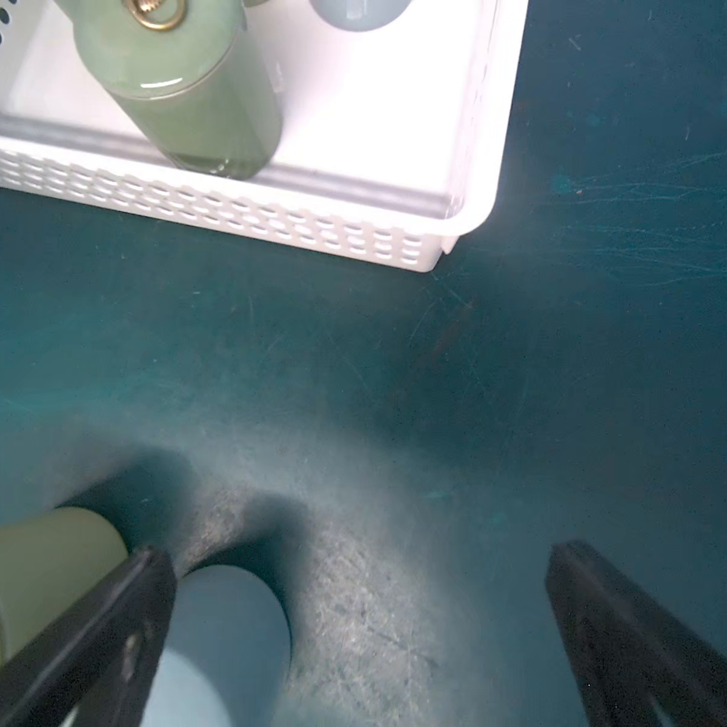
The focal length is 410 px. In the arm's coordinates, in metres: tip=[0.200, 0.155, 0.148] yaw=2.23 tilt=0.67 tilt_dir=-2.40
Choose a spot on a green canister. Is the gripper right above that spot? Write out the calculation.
Green canister: pixel (169, 54)
Going straight down, the gripper lands at: (370, 495)
Offset right in the image: about -0.091 m
Offset up in the image: about 0.191 m
Image right, in the arm's axes = (cos(yaw), sin(yaw)) = (cos(2.23), sin(2.23)) = (-0.612, 0.790)
Image up, in the arm's axes = (-sin(yaw), cos(yaw)) = (-0.790, -0.612)
Move = offset right * image right + offset up * image up = -0.091 * (-0.612, 0.790) + 0.191 * (-0.790, -0.612) = (-0.095, -0.189) m
Target = tip + move = (0.200, 0.155) + (-0.095, -0.189) = (0.105, -0.034) m
Length of the move = sqrt((-0.095)^2 + (-0.189)^2) = 0.212 m
Lined up (within 0.02 m)? 0.212 >= 0.02, so no
